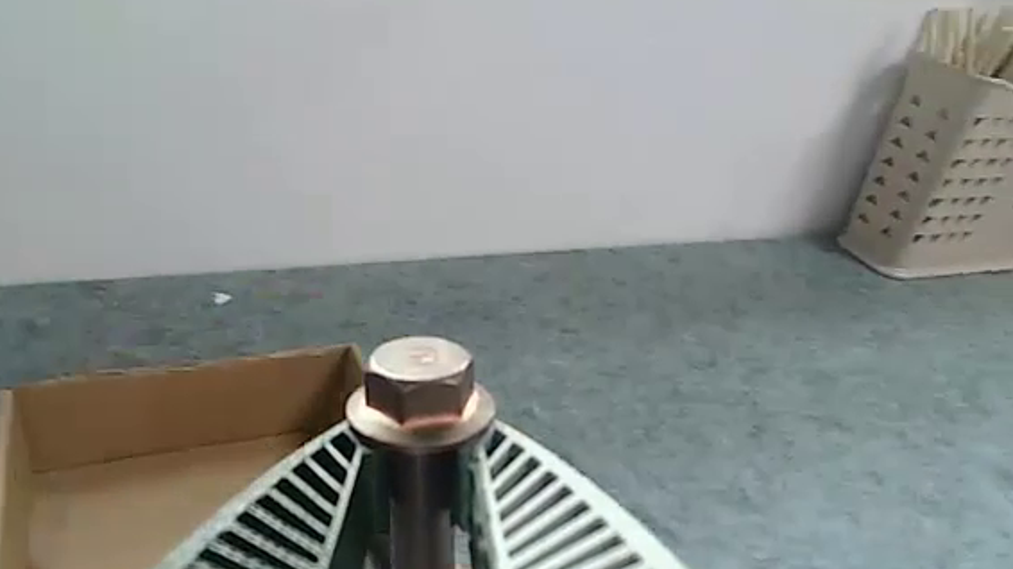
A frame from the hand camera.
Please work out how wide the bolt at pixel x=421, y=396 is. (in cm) 1.5 centimeters
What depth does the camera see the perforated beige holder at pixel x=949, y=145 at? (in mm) 571 millimeters
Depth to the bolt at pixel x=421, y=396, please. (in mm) 110 millimeters
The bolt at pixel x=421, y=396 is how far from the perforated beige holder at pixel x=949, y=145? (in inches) 23.5 inches
